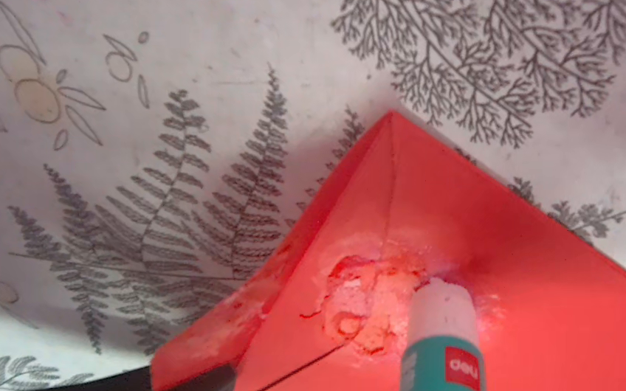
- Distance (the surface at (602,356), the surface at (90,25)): 141 mm
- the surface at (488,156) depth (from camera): 102 mm
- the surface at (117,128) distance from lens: 124 mm
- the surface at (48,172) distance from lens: 136 mm
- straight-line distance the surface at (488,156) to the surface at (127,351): 120 mm
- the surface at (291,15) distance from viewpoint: 100 mm
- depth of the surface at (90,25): 113 mm
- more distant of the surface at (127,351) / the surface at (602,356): The surface at (127,351)
